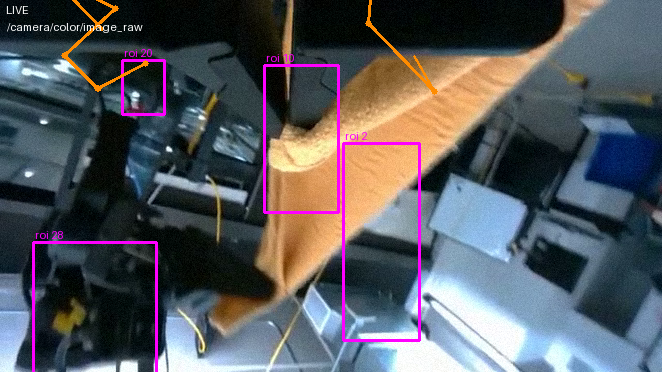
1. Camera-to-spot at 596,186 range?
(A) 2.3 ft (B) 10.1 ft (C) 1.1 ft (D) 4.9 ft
(B) 10.1 ft
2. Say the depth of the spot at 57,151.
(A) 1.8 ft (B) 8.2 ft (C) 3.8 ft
(B) 8.2 ft
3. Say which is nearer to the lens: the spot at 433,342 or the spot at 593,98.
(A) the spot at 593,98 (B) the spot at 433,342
(A) the spot at 593,98
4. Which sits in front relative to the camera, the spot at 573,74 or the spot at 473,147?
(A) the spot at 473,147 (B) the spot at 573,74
(B) the spot at 573,74
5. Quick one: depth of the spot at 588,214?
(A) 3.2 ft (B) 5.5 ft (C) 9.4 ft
(C) 9.4 ft
